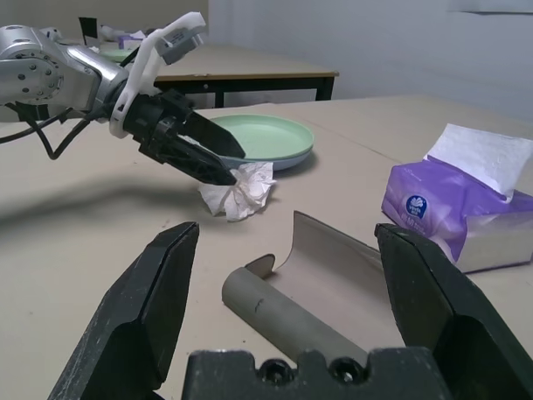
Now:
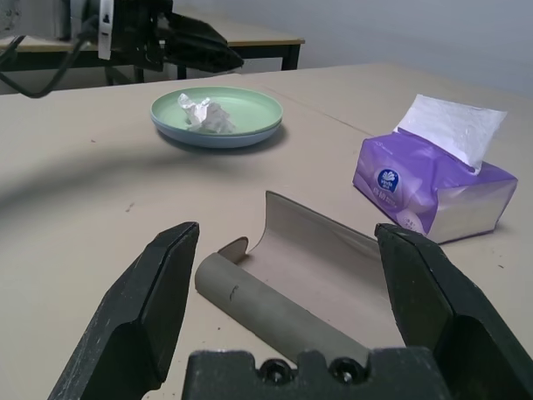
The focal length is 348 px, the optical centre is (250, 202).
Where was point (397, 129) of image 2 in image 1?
[426, 157]
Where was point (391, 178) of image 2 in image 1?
[420, 204]
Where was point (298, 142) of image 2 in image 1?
[328, 168]
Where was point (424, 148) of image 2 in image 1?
[454, 175]
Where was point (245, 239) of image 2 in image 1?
[272, 256]
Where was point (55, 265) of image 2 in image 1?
[95, 272]
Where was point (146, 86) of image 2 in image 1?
hidden
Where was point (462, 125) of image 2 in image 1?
[493, 154]
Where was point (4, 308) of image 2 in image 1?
[50, 307]
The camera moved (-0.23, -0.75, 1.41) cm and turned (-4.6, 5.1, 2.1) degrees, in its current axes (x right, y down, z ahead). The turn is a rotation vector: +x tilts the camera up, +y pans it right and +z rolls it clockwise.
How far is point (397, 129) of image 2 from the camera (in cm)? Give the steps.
Same point in image 1: (426, 157)
Lens distortion: small
Without the rotation = (426, 157) rotated by (4.6, -5.1, -2.1) degrees = (389, 125)
Shift in x = 389 − 397 = -8 px, too small to triangulate
Depth ≈ 38.9 cm
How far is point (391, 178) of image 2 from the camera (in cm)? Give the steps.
Same point in image 1: (420, 204)
Lens distortion: small
Without the rotation = (420, 204) rotated by (4.6, -5.1, -2.1) degrees = (383, 171)
Shift in x = 383 − 391 = -8 px, too small to triangulate
Depth ≈ 33.9 cm
